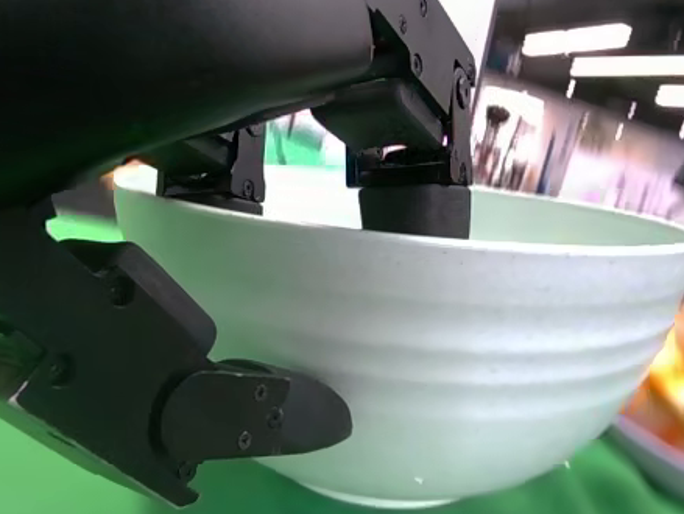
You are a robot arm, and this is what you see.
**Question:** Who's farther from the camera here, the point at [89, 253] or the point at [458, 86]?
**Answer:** point at [458, 86]

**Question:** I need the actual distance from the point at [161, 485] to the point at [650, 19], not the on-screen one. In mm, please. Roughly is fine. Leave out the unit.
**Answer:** 6454

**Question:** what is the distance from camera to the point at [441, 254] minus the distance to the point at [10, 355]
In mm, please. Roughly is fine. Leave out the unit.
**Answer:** 39

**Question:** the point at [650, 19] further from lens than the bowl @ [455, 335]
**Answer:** Yep

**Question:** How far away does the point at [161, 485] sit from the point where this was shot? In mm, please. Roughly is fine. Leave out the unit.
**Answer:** 112

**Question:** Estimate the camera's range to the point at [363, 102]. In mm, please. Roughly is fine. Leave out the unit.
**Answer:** 139

